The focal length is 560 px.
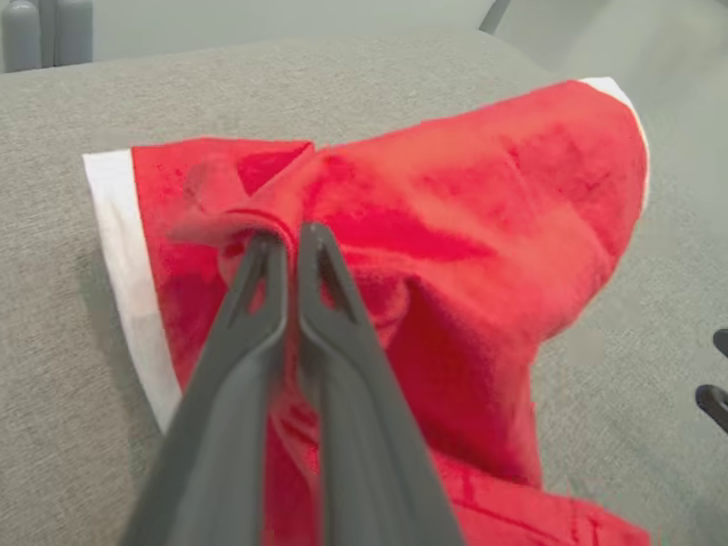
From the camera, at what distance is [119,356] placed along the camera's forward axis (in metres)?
0.220

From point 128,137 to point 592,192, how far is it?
24.1 centimetres

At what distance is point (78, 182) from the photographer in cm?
26.5

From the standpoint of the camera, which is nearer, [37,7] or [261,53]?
[261,53]

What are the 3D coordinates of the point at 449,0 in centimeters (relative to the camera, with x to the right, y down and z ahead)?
(17.5, -54.8, 108.9)

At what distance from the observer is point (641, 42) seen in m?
2.298

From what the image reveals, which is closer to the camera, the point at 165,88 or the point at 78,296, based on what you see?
the point at 78,296

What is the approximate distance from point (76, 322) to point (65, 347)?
12mm

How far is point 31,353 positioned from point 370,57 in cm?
38.1

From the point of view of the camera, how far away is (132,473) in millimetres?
200

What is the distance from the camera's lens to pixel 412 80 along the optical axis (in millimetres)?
469

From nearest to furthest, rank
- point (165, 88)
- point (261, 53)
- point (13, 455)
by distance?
point (13, 455) < point (165, 88) < point (261, 53)

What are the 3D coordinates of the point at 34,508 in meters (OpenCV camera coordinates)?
(-0.110, 0.080, 0.180)

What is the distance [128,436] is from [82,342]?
0.044 m

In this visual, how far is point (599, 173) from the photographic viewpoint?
0.572 feet

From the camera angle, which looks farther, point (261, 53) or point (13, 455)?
point (261, 53)

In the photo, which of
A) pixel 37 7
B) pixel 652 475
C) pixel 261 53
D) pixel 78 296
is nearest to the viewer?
pixel 78 296

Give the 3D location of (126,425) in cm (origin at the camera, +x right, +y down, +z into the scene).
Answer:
(-9.0, 5.8, 20.8)

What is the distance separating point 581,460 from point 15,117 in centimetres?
35.0

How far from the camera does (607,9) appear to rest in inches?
95.05

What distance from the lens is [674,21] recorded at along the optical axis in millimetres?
2606

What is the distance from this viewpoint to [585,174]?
6.75 inches

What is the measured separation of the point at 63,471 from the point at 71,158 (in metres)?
0.165
